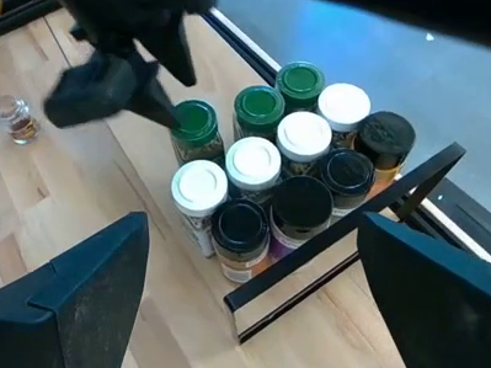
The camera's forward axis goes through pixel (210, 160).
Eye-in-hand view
Prompt: Give the coordinates of the white lid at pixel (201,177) relative to where the fingertips meet when the gripper is closed, in meters, camera axes x right, y up, z backward.
Response: -0.024, 0.005, -0.207

Prompt: Report the 3D vector pointing from the gripper's fingertips to the green-lidded jar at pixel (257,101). Axes: x right, y up, z backward. Units: meters.
Response: 0.025, 0.071, -0.245

